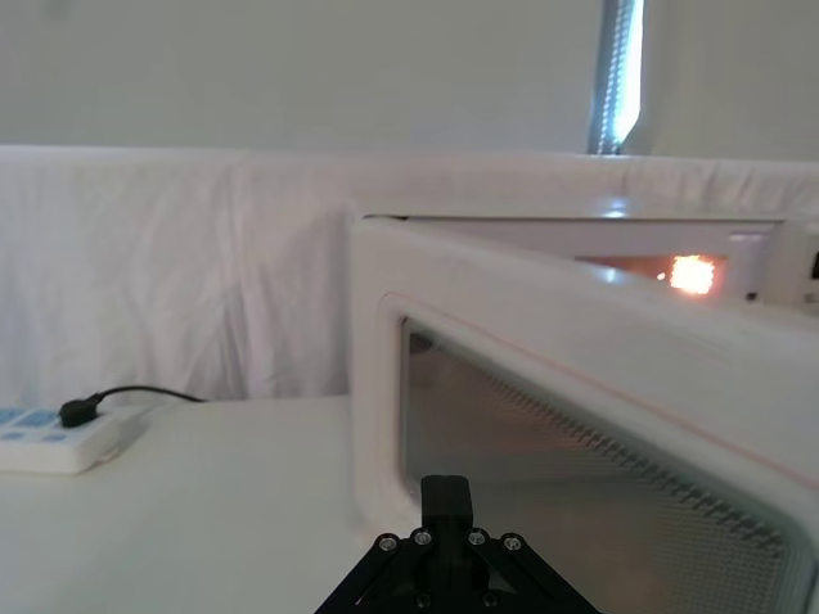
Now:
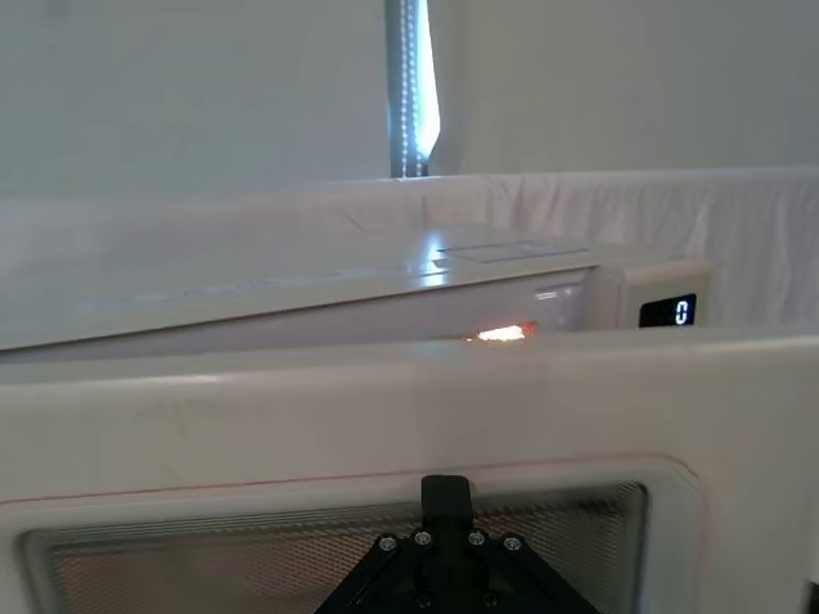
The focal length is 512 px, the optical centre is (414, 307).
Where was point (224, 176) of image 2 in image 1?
[452, 147]
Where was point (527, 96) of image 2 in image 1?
[729, 89]
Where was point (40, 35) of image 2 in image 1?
[344, 37]
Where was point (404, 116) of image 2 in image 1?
[607, 104]
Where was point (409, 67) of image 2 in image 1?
[618, 61]
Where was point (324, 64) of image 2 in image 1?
[544, 58]
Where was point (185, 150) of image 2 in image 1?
[427, 125]
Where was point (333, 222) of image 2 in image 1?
[549, 187]
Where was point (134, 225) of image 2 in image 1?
[410, 175]
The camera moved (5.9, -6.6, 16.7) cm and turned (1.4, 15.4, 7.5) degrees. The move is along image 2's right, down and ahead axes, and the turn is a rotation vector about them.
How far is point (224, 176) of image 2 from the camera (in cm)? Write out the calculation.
Same point in image 1: (452, 147)
Lens distortion: small
Corrected for the turn = (452, 147) rotated by (-1.4, -15.4, -7.5) degrees = (293, 163)
Disparity in x = 293 − 224 = 69 px
Pixels from centre = 293 − 414 = -121 px
Depth = (focal length × move right − pixels from centre × move ahead) ÷ disparity = (512 × 5.9 − (-121) × 16.7) ÷ 69 = (3020.8 − (-2020.7)) ÷ 69 = 5041.5 ÷ 69 = 73.1 cm
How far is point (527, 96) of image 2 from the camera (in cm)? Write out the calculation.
Same point in image 1: (729, 89)
Lens distortion: small
Corrected for the turn = (729, 89) rotated by (-1.4, -15.4, -7.5) degrees = (536, 100)
Disparity in x = 536 − 527 = 9 px, too small to triangulate
Depth ≈ 88.6 cm
